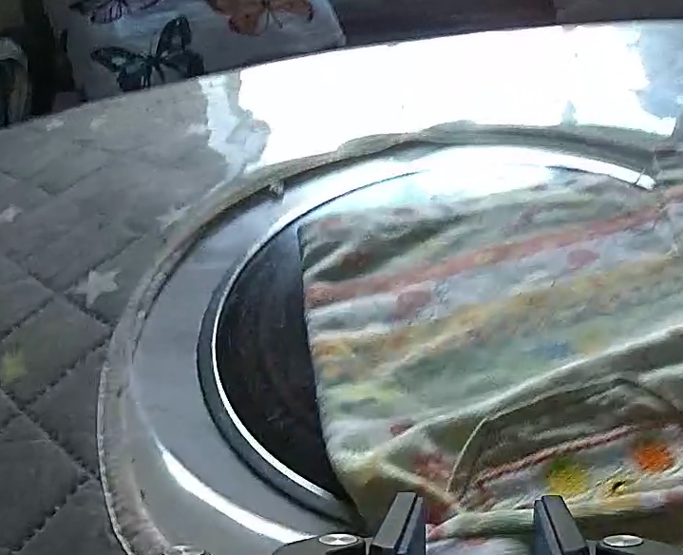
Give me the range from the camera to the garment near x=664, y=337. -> It's 228 mm away.
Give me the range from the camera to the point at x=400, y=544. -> It's 113 mm away.
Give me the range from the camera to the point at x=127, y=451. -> It's 233 mm away.
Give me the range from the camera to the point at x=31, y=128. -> It's 545 mm away.
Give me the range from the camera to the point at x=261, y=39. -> It's 1499 mm away.
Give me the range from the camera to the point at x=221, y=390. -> It's 256 mm away.
